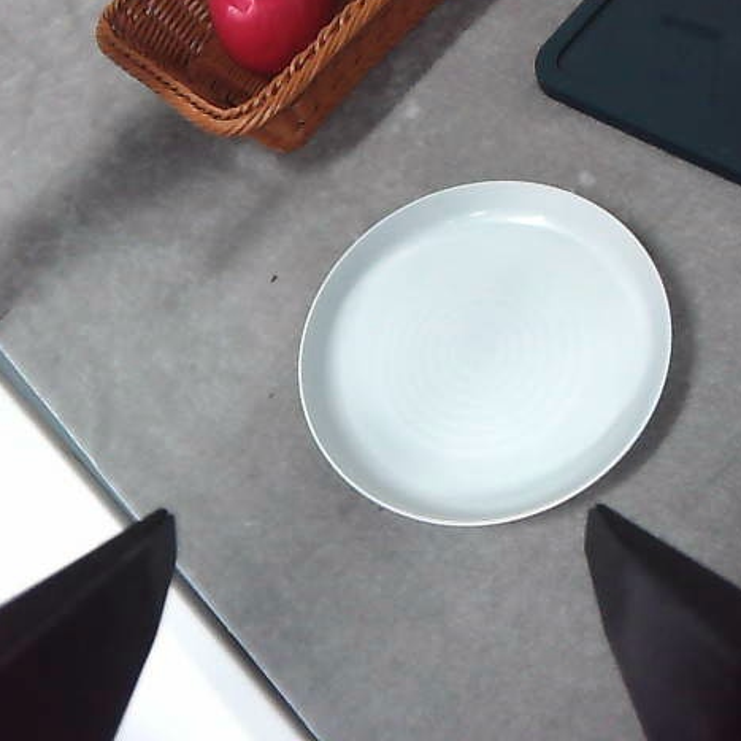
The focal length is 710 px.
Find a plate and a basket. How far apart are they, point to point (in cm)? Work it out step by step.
Plate: at (486, 340), depth ≈ 36.7 cm
Basket: at (154, 27), depth ≈ 51.8 cm
Offset across the image ≈ 31.6 cm
Depth offset = 51.8 − 36.7 = 15.1 cm
Straight-line distance = √(offset across the image² + depth offset²) = √(31.6² + 15.1²) = 35.0 cm
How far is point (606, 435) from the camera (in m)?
0.325
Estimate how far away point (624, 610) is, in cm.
10.6
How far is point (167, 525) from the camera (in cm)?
11.9
